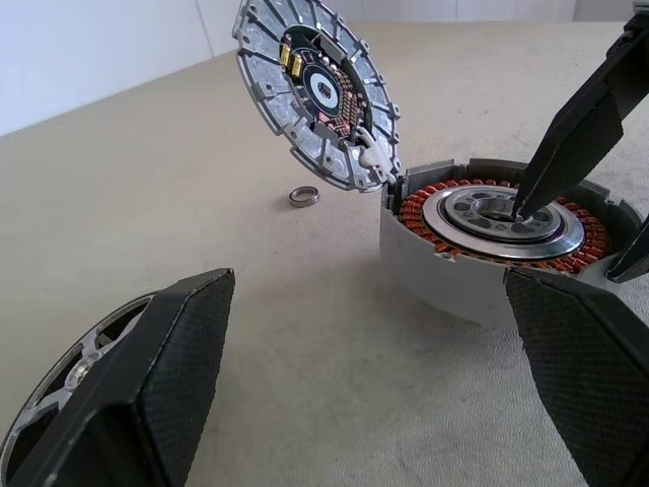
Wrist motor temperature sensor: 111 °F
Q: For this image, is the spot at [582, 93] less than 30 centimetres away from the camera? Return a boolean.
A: True
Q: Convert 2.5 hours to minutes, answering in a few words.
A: 150 minutes
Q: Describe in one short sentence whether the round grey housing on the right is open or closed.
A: The housing is open, with its inside exposed.
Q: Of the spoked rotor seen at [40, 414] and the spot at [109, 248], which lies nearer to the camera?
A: The spoked rotor seen at [40, 414]
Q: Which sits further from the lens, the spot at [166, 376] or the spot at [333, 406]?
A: The spot at [333, 406]
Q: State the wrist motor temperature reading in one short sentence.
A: The wrist motor temperature is 111 °F.
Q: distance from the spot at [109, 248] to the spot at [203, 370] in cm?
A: 20.1 centimetres
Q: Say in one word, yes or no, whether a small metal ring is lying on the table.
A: Yes
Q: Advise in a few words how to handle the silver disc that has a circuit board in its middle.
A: By its rim, avoiding the electronics
